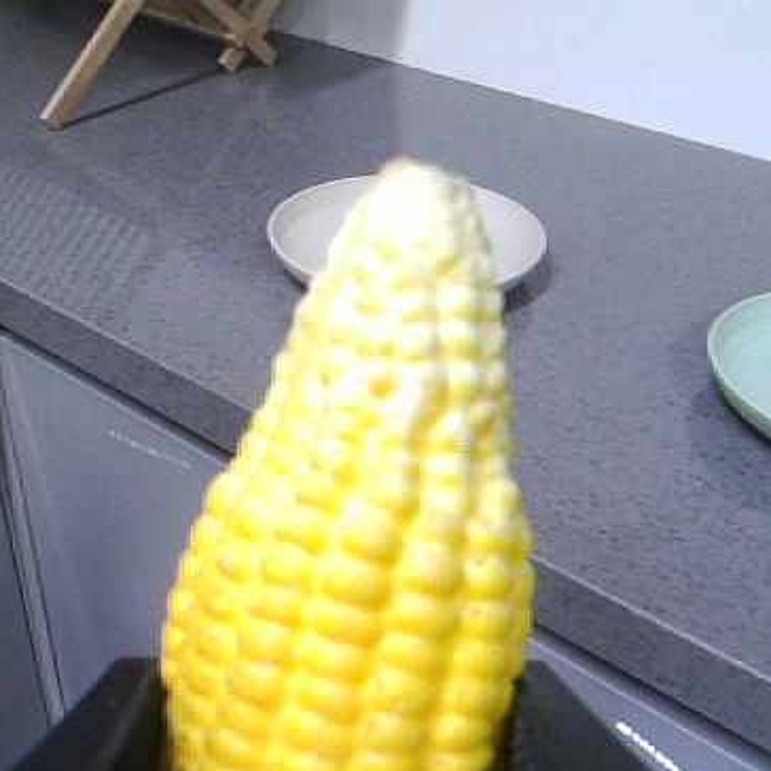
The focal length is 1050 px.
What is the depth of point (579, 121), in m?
1.049
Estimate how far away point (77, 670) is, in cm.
100.3
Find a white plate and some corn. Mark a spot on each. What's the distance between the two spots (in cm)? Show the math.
White plate: pixel (303, 223), depth ≈ 81.8 cm
Corn: pixel (350, 613), depth ≈ 9.7 cm
Gap in the image plane ≈ 21.3 cm
Depth gap = 81.8 − 9.7 = 72.1 cm
Total distance = √(gap in the image plane² + depth gap²) = √(21.3² + 72.1²) = 75.2 cm
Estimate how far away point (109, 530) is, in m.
0.843
